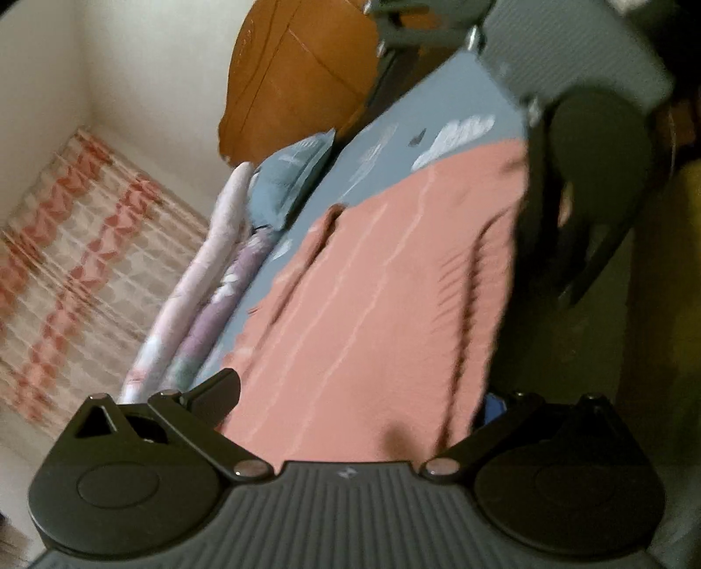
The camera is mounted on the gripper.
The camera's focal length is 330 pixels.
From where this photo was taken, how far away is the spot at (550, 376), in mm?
117 mm

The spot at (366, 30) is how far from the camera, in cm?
65.3 cm

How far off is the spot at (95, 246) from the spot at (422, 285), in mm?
2738 mm

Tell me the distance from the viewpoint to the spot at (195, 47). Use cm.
110.7 cm

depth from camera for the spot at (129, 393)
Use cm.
86.4 cm

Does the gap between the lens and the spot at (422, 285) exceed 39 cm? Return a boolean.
false

